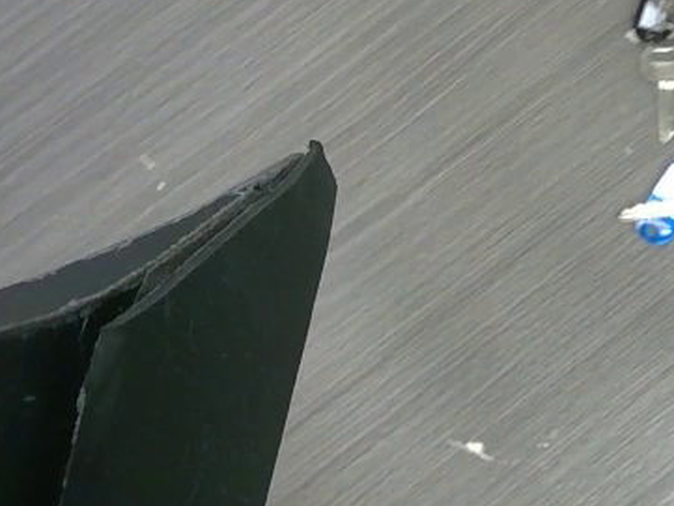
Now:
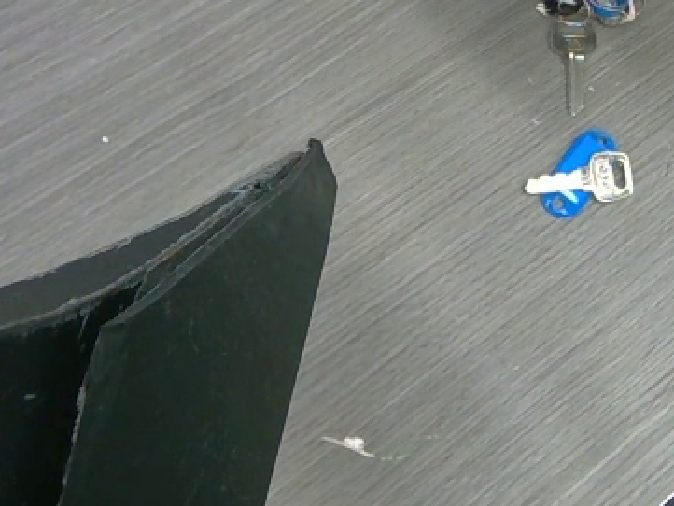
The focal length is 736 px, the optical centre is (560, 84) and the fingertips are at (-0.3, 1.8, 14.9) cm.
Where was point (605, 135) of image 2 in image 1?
out of view
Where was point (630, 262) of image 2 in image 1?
out of view
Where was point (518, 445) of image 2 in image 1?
[619, 454]
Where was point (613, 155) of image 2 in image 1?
out of view
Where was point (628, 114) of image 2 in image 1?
out of view
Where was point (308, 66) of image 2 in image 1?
[418, 104]
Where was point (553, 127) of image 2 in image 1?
[645, 156]
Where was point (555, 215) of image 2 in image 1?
[649, 242]
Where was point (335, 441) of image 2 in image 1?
[459, 445]
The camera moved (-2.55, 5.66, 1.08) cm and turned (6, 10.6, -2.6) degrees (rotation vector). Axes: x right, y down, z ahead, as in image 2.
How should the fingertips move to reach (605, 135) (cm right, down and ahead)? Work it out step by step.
Match in image 1: out of view, so can't triangulate
Depth by eye ≈ 36.9 cm
Right of the camera = (x - centre x) · depth / focal length = (605 - 560) · 36.9 / 736 = 2.3 cm
Down from the camera = (y - centre y) · depth / focal length = (135 - 84) · 36.9 / 736 = 2.6 cm
Offset = (right, down, depth) - fingertips = (2.3, 2.6, 36.9) - (-0.3, 1.8, 14.9) = (2.6, 0.8, 22.0) cm
Would closing now pinch that exact spot? no
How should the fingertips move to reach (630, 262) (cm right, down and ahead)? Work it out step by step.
Match in image 1: out of view, so can't triangulate
Depth by eye ≈ 35.1 cm
Right of the camera = (x - centre x) · depth / focal length = (630 - 560) · 35.1 / 736 = 3.3 cm
Down from the camera = (y - centre y) · depth / focal length = (262 - 84) · 35.1 / 736 = 8.5 cm
Offset = (right, down, depth) - fingertips = (3.3, 8.5, 35.1) - (-0.3, 1.8, 14.9) = (3.6, 6.7, 20.2) cm
Would closing now pinch that exact spot? no
